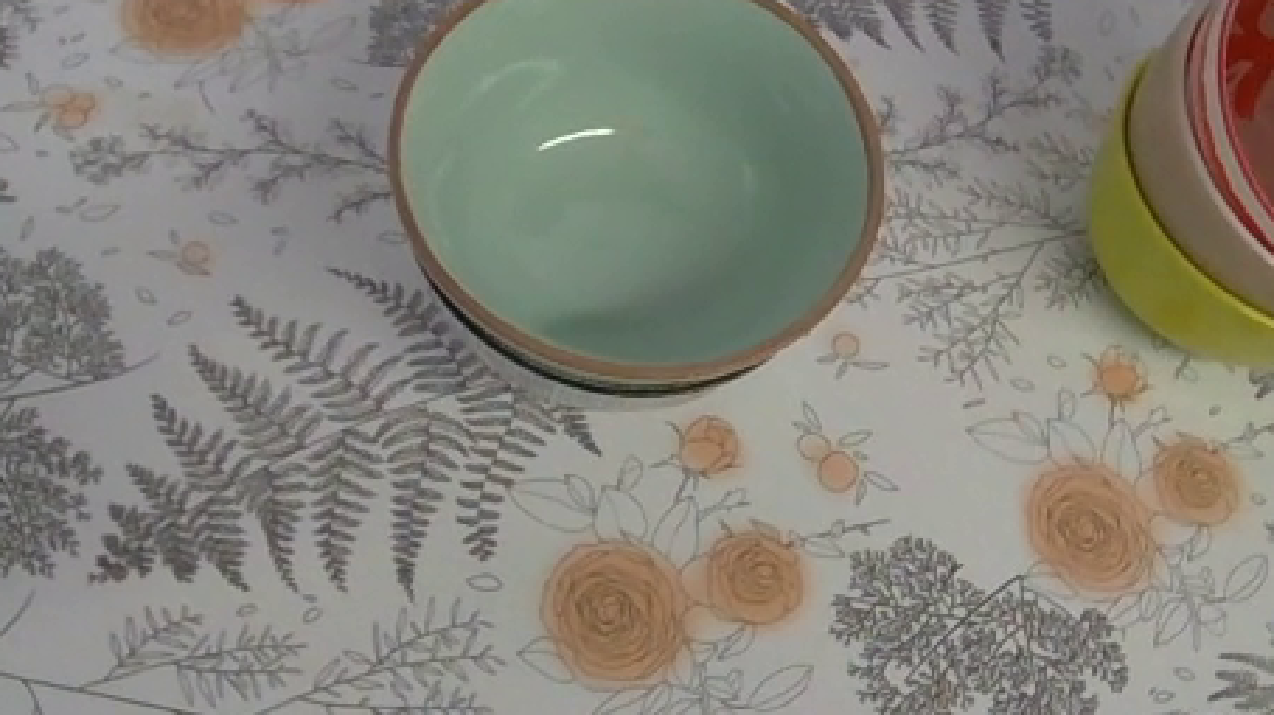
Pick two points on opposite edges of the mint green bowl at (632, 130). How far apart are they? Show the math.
True size ~ 12.0 cm
Edge pixels: (391, 171), (882, 171)
Apparent size = 882 - 391 = 491 px
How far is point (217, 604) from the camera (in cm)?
31.5
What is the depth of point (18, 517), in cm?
31.8
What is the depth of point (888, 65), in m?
0.428
